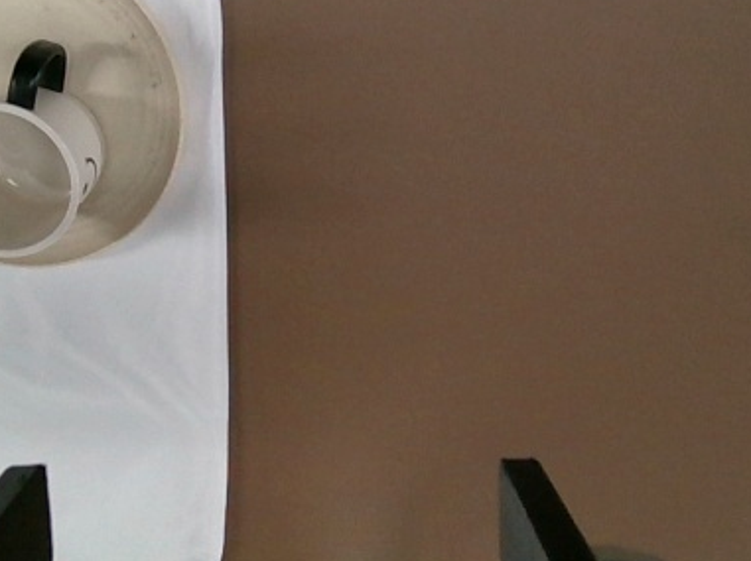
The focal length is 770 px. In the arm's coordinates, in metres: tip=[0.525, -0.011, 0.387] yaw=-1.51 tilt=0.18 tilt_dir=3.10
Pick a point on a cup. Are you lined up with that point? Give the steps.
Cup: pixel (8, 170)
Where the gripper would land: (314, 121)
Offset right in the picture ≈ -0.218 m
Offset up in the picture ≈ -0.031 m
Picture right, in the arm's axes = (cos(yaw), sin(yaw)) = (cos(-1.51), sin(-1.51)) = (0.061, -0.998)
Picture up, in the arm's axes = (-sin(yaw), cos(yaw)) = (0.998, 0.061)
Move = offset right × picture right + offset up × picture up = -0.218 × (0.061, -0.998) + (-0.031) × (0.998, 0.061) = (-0.044, 0.216) m
Goal = tip + move = (0.525, -0.011) + (-0.044, 0.216) = (0.481, 0.205) m
Length of the move = √((-0.044)² + 0.216²) = 0.220 m
Lined up (within 0.02 m)? 0.220 ≥ 0.02, so no
